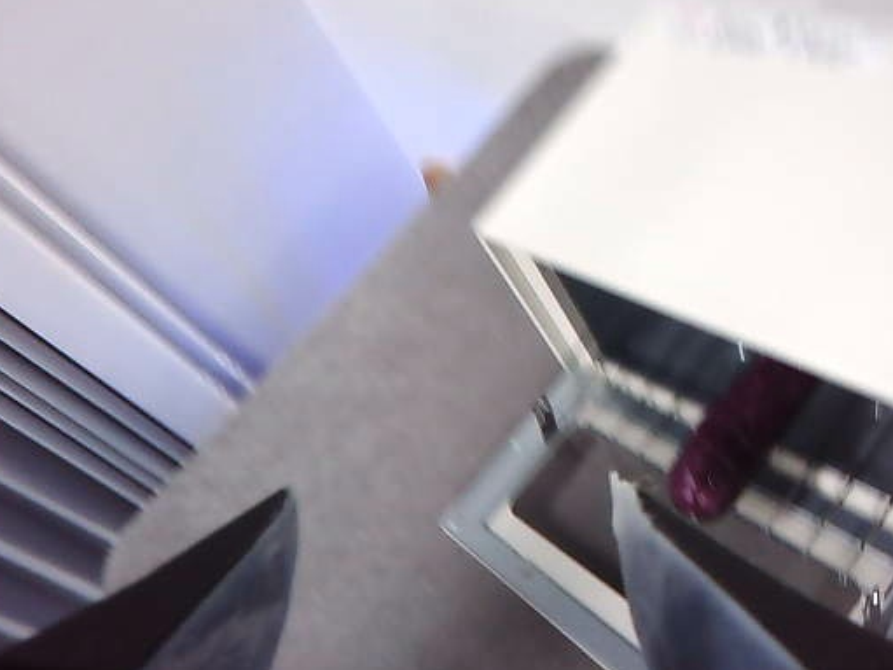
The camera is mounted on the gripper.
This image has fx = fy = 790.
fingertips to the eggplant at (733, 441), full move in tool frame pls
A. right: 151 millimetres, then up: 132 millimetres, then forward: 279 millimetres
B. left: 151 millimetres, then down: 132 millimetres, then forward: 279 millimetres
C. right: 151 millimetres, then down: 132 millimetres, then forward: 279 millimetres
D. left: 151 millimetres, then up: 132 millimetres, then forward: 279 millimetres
C.
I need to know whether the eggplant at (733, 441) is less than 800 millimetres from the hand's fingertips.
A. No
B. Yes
B.
